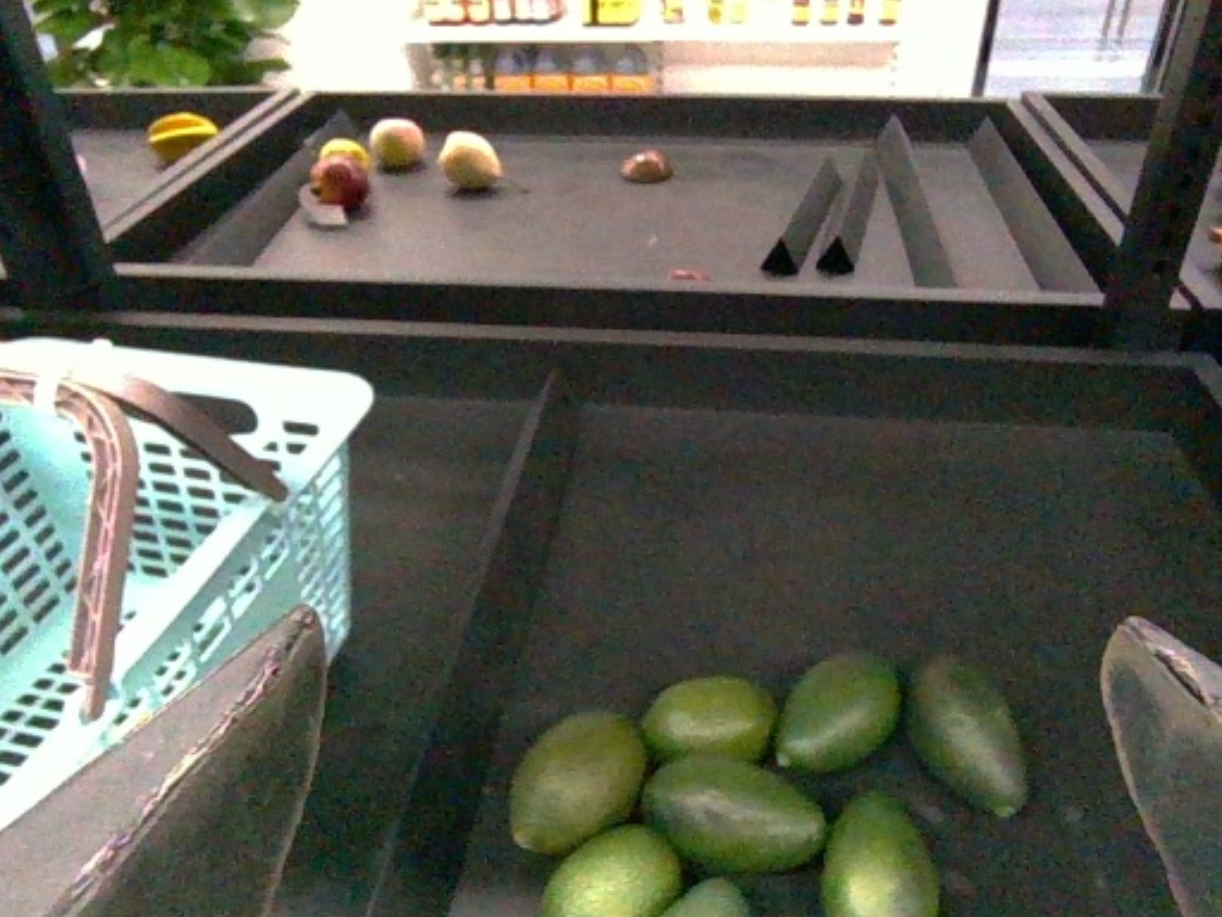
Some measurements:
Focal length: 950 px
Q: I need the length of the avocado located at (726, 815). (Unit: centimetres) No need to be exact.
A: 10 centimetres
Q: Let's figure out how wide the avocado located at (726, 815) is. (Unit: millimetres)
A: 59 millimetres
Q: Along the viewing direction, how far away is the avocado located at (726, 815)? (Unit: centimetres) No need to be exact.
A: 50 centimetres
